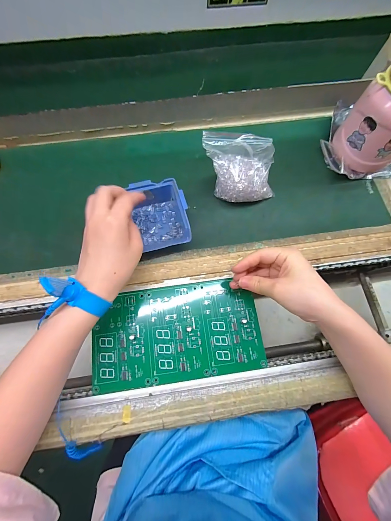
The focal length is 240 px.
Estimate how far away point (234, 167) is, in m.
0.336
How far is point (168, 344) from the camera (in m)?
0.323
